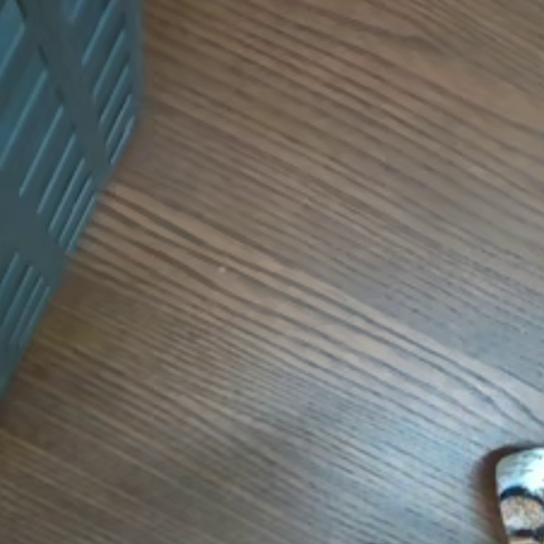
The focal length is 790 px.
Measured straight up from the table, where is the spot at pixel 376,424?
about 0.000 metres
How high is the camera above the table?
about 0.338 metres
